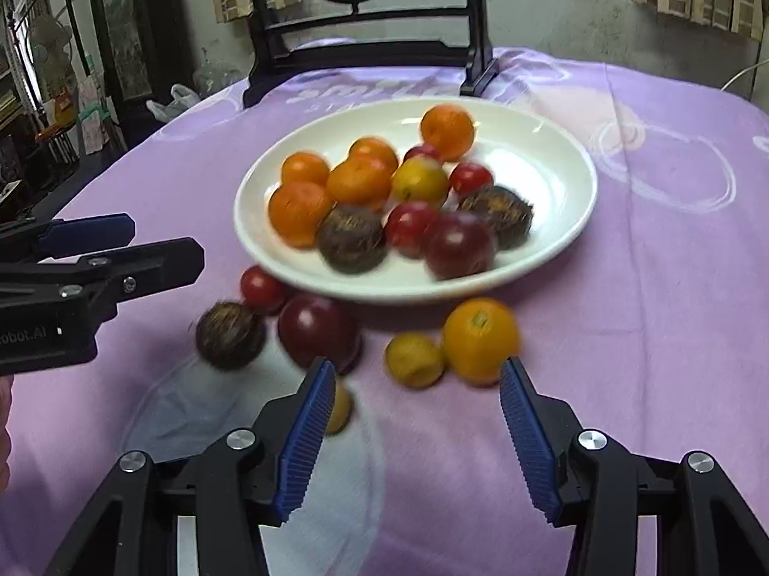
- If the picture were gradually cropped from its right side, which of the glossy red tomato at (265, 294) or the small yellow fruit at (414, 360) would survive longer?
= the glossy red tomato
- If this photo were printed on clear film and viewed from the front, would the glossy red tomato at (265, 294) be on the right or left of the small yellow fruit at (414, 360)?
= left
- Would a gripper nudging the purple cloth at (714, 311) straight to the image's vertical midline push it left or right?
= left
